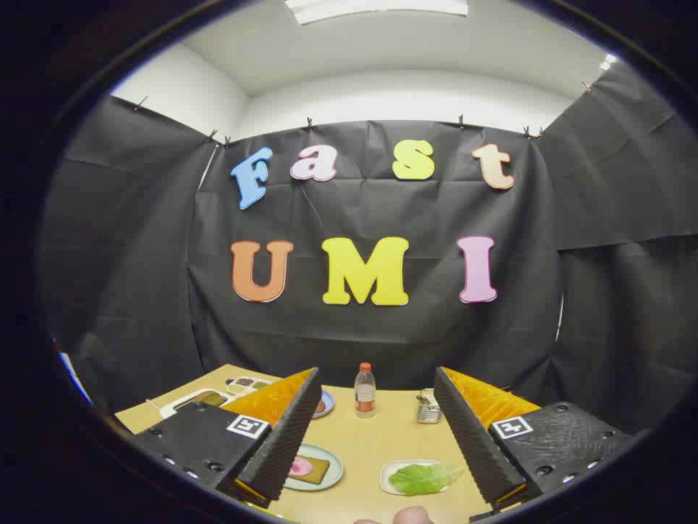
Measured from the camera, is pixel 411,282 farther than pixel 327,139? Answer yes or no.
No
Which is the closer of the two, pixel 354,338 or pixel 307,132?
pixel 354,338
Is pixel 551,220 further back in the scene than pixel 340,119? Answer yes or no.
No
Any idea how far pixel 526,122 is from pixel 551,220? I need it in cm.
Around 72.5 centimeters.
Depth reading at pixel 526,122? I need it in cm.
About 77.5 centimeters.
